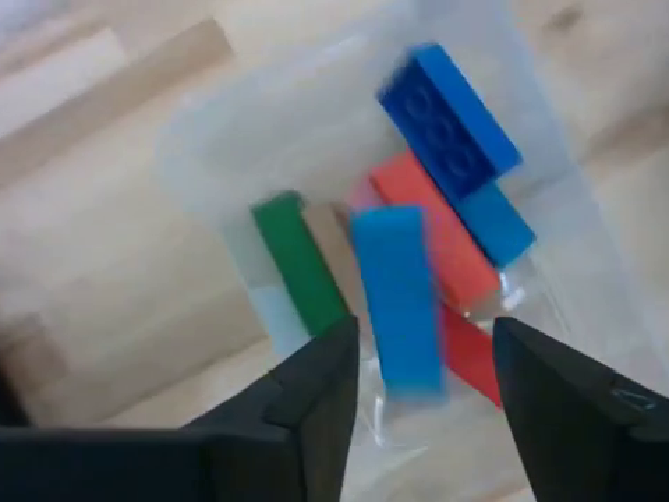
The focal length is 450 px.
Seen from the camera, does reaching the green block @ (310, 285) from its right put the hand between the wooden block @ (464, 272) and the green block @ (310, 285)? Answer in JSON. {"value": "yes"}
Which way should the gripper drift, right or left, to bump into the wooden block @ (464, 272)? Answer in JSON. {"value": "right"}
